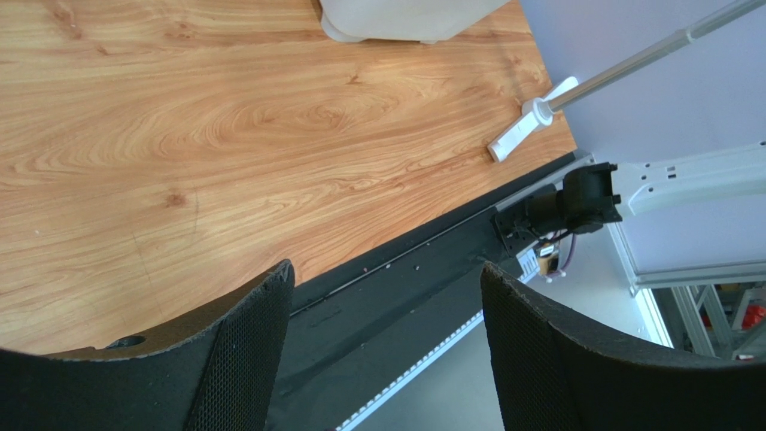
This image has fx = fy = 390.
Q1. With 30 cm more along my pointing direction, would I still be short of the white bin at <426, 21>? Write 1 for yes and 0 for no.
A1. 1

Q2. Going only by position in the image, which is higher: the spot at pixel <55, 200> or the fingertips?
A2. The spot at pixel <55, 200>.

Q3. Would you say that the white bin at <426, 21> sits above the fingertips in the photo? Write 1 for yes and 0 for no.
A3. 1.

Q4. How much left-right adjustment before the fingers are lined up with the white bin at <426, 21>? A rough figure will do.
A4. Right by 5 cm.

